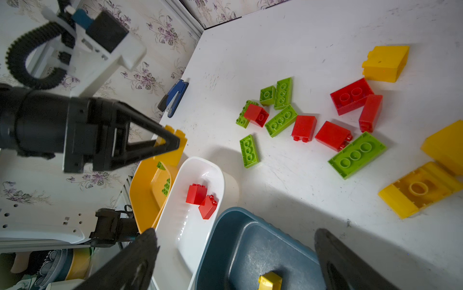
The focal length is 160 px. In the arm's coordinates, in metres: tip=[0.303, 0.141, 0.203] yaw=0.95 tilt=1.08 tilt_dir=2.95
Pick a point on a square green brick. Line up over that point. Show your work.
Square green brick: pixel (365, 148)
Where the gripper would land: (317, 232)
Error right in the image ≈ 0.086 m
Error up in the image ≈ 0.097 m
Image right, in the arm's axes = (cos(yaw), sin(yaw)) = (cos(0.95), sin(0.95)) = (0.582, 0.813)
Image up, in the arm's axes = (-sin(yaw), cos(yaw)) = (-0.813, 0.582)
Move = error right × image right + error up × image up = 0.086 × (0.582, 0.813) + 0.097 × (-0.813, 0.582) = (-0.029, 0.126) m
Target = tip + move = (0.303, 0.141) + (-0.029, 0.126) = (0.274, 0.267) m
Distance to move = √((-0.029)² + 0.126²) = 0.129 m
Already lined up (within 0.02 m)? 0.129 ≥ 0.02, so no
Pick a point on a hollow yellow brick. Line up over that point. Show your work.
Hollow yellow brick: pixel (383, 67)
Where the gripper would land: (317, 232)
Error right in the image ≈ 0.135 m
Error up in the image ≈ 0.190 m
Image right, in the arm's axes = (cos(yaw), sin(yaw)) = (cos(0.95), sin(0.95)) = (0.582, 0.813)
Image up, in the arm's axes = (-sin(yaw), cos(yaw)) = (-0.813, 0.582)
Move = error right × image right + error up × image up = 0.135 × (0.582, 0.813) + 0.190 × (-0.813, 0.582) = (-0.076, 0.220) m
Target = tip + move = (0.303, 0.141) + (-0.076, 0.220) = (0.227, 0.361) m
Distance to move = √((-0.076)² + 0.220²) = 0.233 m
Already lined up (within 0.02 m)? 0.233 ≥ 0.02, so no
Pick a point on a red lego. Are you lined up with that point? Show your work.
Red lego: pixel (333, 136)
Where the gripper would land: (317, 232)
Error right in the image ≈ 0.053 m
Error up in the image ≈ 0.123 m
Image right, in the arm's axes = (cos(yaw), sin(yaw)) = (cos(0.95), sin(0.95)) = (0.582, 0.813)
Image up, in the arm's axes = (-sin(yaw), cos(yaw)) = (-0.813, 0.582)
Move = error right × image right + error up × image up = 0.053 × (0.582, 0.813) + 0.123 × (-0.813, 0.582) = (-0.069, 0.115) m
Target = tip + move = (0.303, 0.141) + (-0.069, 0.115) = (0.234, 0.256) m
Distance to move = √((-0.069)² + 0.115²) = 0.134 m
Lined up (within 0.02 m)? 0.134 ≥ 0.02, so no
